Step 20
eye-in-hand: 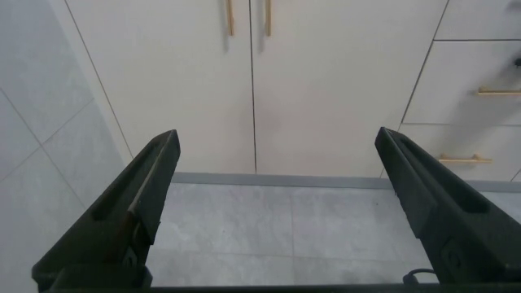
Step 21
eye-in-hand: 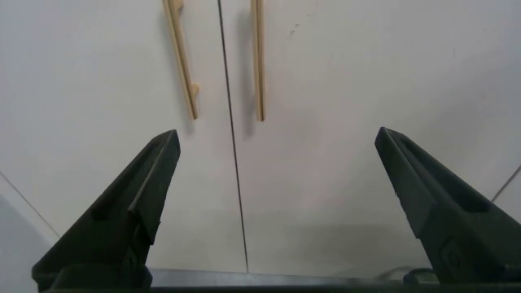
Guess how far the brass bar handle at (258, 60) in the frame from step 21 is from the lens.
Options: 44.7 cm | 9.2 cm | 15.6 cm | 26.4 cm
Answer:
26.4 cm
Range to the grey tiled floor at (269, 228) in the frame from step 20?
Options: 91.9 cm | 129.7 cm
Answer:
91.9 cm
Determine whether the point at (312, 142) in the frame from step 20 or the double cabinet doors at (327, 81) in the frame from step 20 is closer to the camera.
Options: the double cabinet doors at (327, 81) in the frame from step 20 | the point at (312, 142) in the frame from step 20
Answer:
the double cabinet doors at (327, 81) in the frame from step 20
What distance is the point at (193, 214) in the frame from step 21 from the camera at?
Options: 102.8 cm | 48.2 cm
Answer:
48.2 cm
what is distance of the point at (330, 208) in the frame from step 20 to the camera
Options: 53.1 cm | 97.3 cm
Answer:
97.3 cm
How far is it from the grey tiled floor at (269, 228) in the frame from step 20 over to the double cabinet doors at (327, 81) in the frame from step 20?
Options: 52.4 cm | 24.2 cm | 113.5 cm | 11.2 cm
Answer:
52.4 cm
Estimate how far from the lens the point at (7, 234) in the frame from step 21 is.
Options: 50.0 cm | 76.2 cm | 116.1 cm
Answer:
50.0 cm
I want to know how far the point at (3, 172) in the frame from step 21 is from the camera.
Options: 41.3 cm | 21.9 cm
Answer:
41.3 cm
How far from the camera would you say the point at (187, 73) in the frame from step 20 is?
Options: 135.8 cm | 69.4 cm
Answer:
69.4 cm
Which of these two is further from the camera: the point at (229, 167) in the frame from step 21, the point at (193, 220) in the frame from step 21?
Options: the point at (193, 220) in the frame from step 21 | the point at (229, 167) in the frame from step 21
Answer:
the point at (193, 220) in the frame from step 21
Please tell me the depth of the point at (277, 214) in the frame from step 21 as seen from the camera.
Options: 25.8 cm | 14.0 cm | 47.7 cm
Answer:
47.7 cm
